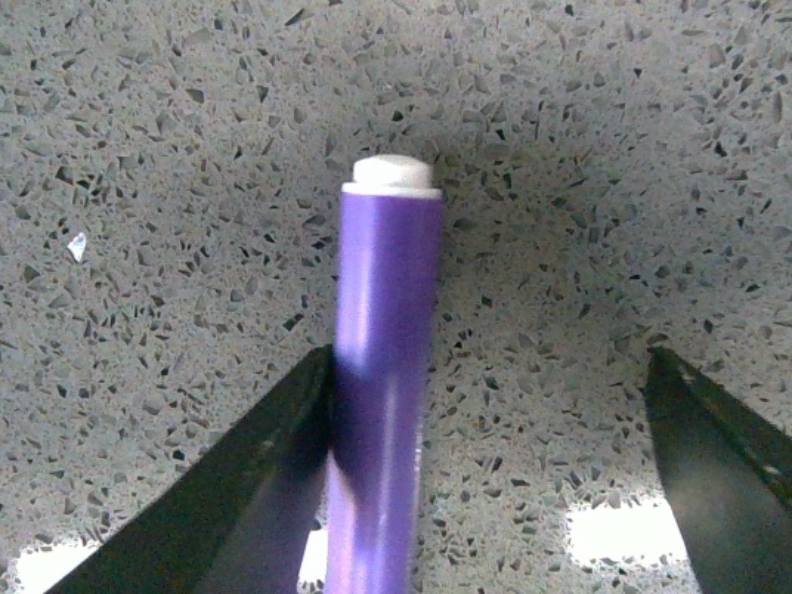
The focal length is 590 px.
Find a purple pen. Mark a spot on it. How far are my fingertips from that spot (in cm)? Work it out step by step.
Where the fingertips would meet: at (481, 372), depth ≈ 10.2 cm
Purple pen: at (392, 206), depth ≈ 8.5 cm
Ahead = object depth - fingertip depth = 8.5 - 10.2 = -1.7 cm
Right of the fingertips ≈ -1.4 cm
Down from the fingertips ≈ -2.7 cm
Distance = √(ahead² + right² + down²) = √((-1.7)² + (-1.4)² + (-2.7)²) = 3.5 cm
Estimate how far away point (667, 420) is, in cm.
9.8
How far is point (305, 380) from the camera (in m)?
0.091
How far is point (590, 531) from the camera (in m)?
0.107
